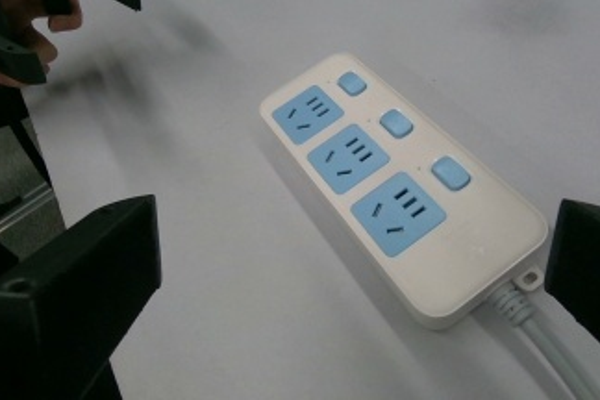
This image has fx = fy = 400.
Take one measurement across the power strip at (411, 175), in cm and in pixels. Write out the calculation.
True size: about 6.8 cm
Edges: (346, 224), (454, 143)
Apparent size = sqrt((454 - 346)^2 + (224 - 143)^2) = 135 px
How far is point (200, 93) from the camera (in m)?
0.321
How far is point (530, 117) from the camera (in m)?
0.232
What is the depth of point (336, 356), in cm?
19.3
